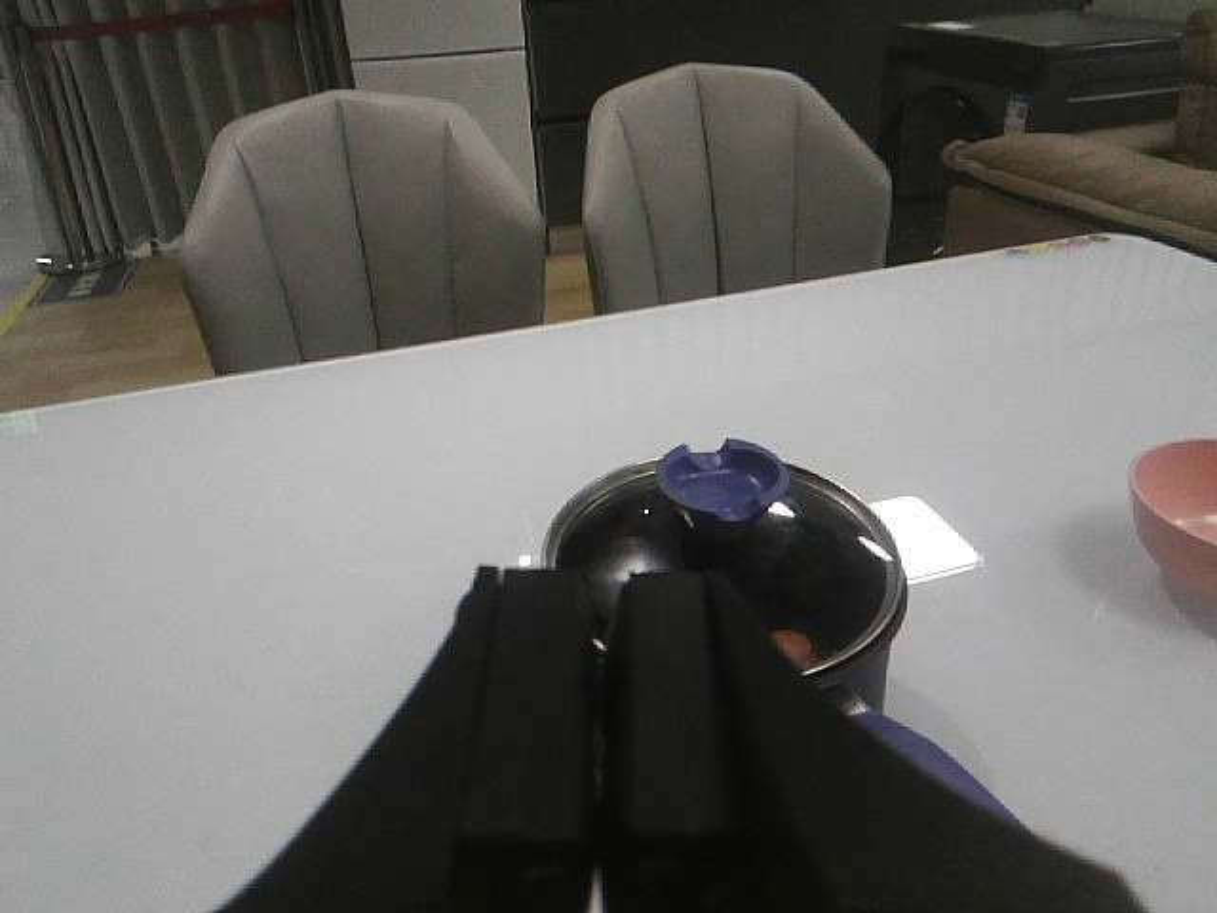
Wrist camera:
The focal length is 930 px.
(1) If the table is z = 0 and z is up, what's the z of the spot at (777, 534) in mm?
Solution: Its height is 105 mm.
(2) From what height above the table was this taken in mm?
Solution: It's 365 mm up.
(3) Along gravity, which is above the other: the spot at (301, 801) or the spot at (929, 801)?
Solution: The spot at (929, 801) is higher.
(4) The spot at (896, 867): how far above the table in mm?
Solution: It's 305 mm up.
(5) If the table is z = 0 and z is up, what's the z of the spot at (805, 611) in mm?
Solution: It's 94 mm up.
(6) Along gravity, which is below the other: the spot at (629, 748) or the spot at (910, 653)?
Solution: It's the spot at (910, 653).
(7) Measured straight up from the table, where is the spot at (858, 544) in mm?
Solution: It's 93 mm up.
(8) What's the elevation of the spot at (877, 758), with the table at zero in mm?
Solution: Its height is 301 mm.
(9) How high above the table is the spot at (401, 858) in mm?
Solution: It's 305 mm up.
